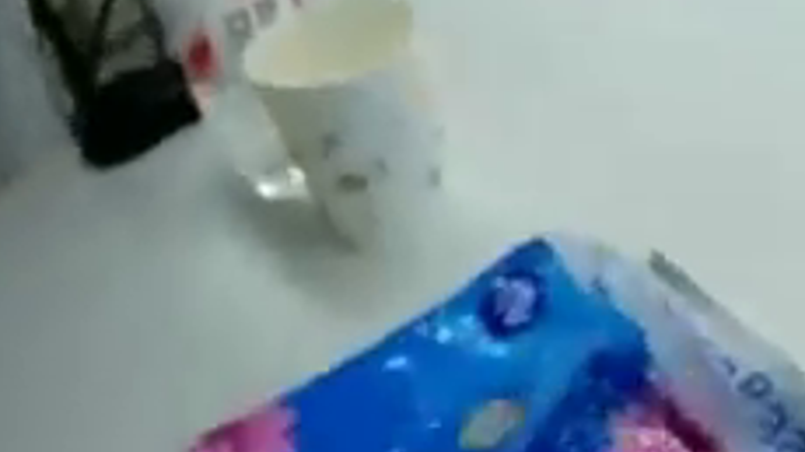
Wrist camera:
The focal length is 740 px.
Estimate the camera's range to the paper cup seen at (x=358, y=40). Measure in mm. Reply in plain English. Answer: The distance from the camera to the paper cup seen at (x=358, y=40) is 264mm.
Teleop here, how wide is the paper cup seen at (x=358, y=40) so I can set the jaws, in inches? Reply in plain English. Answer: The breadth of the paper cup seen at (x=358, y=40) is about 2.1in.
